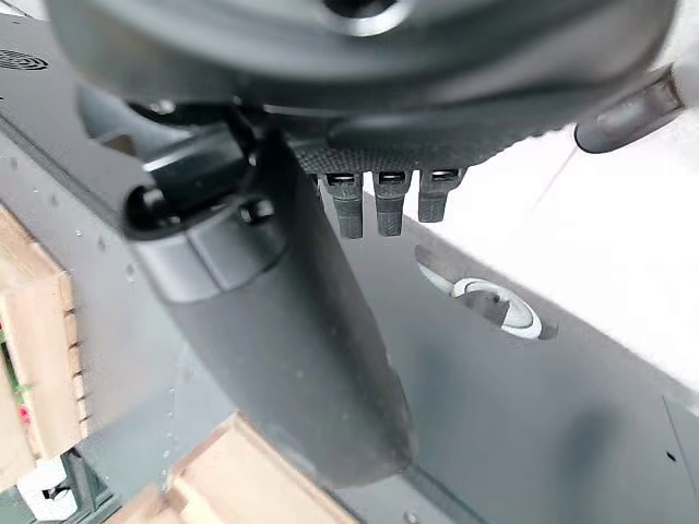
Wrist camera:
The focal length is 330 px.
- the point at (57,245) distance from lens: 36 cm
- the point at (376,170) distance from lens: 8 cm
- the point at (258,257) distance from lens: 6 cm
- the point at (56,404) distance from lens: 40 cm
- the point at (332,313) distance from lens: 7 cm
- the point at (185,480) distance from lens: 24 cm
